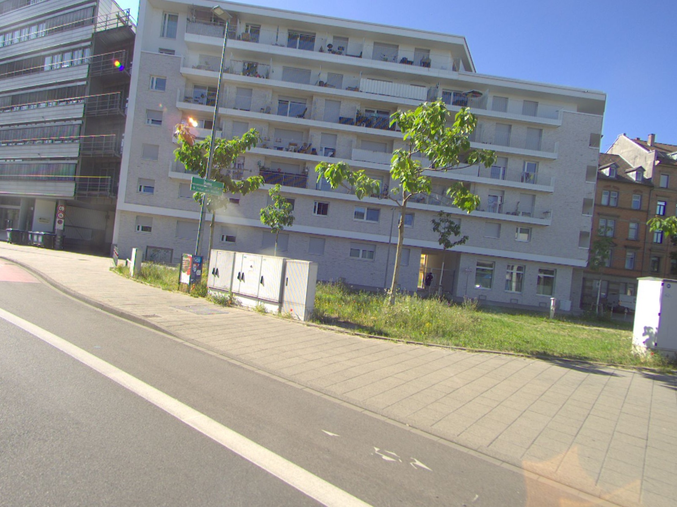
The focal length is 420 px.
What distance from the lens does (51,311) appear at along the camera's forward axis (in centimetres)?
817

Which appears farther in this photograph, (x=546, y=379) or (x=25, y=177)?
(x=25, y=177)

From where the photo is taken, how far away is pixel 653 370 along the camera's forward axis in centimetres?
889

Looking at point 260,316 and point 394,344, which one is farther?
point 260,316

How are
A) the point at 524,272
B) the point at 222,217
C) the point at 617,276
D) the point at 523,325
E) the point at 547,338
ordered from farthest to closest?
the point at 617,276, the point at 524,272, the point at 222,217, the point at 523,325, the point at 547,338

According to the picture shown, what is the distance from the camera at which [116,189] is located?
114ft

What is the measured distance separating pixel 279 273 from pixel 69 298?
554 cm

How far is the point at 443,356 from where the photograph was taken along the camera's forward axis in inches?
306

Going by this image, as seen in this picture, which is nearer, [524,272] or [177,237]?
[177,237]

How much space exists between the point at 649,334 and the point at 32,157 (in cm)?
4598

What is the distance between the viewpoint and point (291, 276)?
33.1 ft

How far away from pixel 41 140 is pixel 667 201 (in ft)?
232

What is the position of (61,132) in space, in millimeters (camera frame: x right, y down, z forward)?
(-24326, -10254, 35809)

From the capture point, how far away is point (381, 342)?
27.6 feet

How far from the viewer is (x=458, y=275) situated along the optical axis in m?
36.9

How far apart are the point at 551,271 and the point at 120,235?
4013 centimetres

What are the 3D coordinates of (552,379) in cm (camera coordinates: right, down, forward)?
(353, 200, 701)

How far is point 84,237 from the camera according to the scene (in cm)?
4171

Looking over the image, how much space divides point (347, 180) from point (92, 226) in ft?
134

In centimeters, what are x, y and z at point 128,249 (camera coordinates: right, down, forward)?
(-1754, -28, 3407)

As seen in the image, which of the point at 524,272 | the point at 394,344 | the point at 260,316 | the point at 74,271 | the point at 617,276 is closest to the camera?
the point at 394,344

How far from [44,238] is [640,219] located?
66.1m

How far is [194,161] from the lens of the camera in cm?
1651
